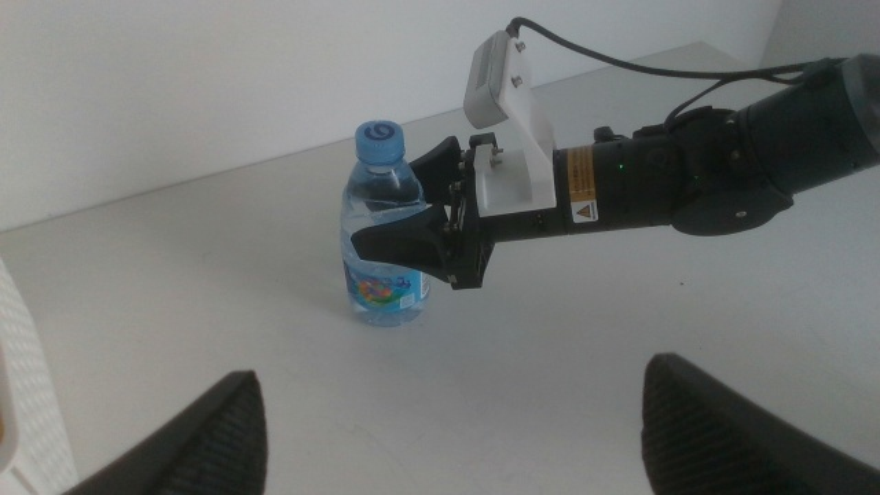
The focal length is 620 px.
Operator: hand lined up w/ the printed label seen at (582, 176) to within 2 inches? Reply YES or NO.
Robot: NO
Operator: On which side, left or right, of the fingers is the cap seen at (380, 132)? Answer in a sentence.
Robot: That's left.
Operator: Quick check: fingertips to the printed label seen at (582, 176), along the approach axis, how far? Tell me briefly.
Robot: Approximately 9.3 inches.
